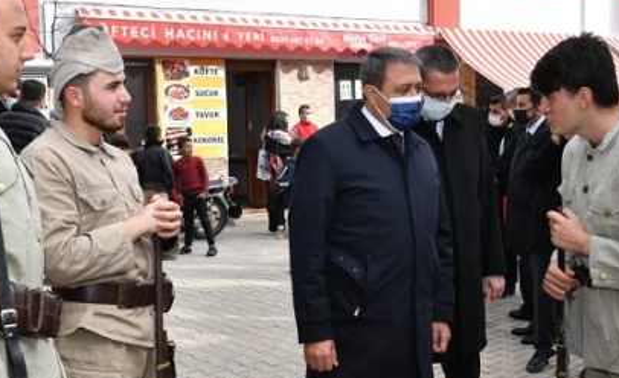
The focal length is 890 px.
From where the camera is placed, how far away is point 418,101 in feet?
11.7

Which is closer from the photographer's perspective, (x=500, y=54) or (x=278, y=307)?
(x=278, y=307)

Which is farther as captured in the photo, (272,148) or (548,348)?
(272,148)

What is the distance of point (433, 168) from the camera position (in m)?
3.69

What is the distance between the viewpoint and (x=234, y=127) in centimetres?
1685

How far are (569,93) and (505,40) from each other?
15445 mm

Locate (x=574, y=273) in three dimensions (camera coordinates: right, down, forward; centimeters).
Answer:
(100, 32, 335)

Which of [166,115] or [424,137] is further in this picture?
[166,115]

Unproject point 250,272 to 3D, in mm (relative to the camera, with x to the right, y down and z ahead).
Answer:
(-727, 1031, 11038)

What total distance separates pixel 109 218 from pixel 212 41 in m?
11.8

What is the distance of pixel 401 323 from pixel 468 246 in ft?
2.67

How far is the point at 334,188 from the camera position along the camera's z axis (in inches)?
135

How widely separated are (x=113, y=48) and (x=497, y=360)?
4.46 meters

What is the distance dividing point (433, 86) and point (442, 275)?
2.86ft

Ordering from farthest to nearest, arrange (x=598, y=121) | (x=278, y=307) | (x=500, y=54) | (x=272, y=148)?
(x=500, y=54) > (x=272, y=148) > (x=278, y=307) > (x=598, y=121)

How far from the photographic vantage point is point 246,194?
17258 mm

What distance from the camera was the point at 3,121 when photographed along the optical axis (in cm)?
427

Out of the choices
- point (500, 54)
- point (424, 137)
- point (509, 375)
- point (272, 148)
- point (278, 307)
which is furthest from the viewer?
point (500, 54)

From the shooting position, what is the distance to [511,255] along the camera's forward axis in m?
8.49

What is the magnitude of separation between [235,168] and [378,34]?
3.68 m

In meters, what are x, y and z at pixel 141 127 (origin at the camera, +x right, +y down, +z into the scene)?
(-2.85, -1.04, 15.25)

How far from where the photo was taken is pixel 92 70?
3.29 metres

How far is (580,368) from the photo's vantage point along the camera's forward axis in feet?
21.3
